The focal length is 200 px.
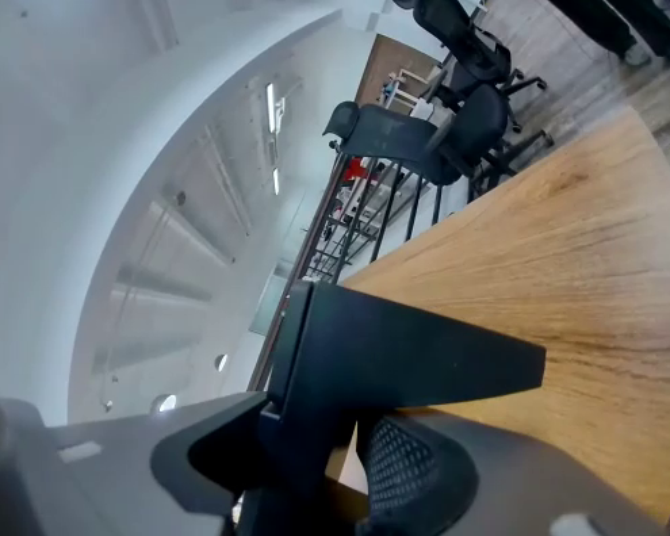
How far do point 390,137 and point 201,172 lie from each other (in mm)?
3697

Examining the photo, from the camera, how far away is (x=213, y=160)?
134.76 inches

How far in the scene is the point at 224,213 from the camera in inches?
183.98

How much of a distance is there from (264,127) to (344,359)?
554.2cm

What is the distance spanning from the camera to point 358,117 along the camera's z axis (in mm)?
1126

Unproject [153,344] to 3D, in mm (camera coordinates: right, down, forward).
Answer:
(-3929, 1560, 3237)

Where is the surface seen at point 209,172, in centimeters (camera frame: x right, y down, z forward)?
(-241.6, -196.4, 348.5)

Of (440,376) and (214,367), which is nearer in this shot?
(440,376)

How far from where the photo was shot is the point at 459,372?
0.091m

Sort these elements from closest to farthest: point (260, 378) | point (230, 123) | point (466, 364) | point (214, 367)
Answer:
point (466, 364)
point (260, 378)
point (230, 123)
point (214, 367)

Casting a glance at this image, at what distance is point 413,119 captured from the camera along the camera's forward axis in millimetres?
1085

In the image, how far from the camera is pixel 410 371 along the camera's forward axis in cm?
8.7

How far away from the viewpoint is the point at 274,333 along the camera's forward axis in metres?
0.904

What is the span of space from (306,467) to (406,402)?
0.194 ft

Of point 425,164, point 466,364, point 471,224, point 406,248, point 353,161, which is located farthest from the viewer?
point 353,161

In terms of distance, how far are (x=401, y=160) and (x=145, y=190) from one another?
62.35 inches

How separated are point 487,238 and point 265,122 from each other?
5.364 meters

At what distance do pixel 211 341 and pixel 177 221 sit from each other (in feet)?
11.759

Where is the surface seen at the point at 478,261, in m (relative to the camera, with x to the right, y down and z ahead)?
(0.166, -0.011, 0.216)

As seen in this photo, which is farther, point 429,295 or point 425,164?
point 425,164

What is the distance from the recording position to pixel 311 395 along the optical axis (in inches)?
3.15

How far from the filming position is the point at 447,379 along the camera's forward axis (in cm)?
8.9

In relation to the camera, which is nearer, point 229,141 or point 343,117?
point 343,117
